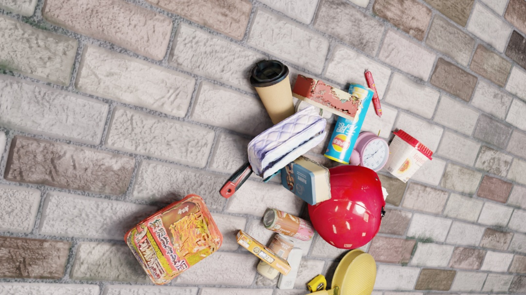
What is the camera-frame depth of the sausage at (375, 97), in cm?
126.5
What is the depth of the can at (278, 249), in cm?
121.5
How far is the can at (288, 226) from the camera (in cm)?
121.1
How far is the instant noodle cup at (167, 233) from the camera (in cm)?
101.9
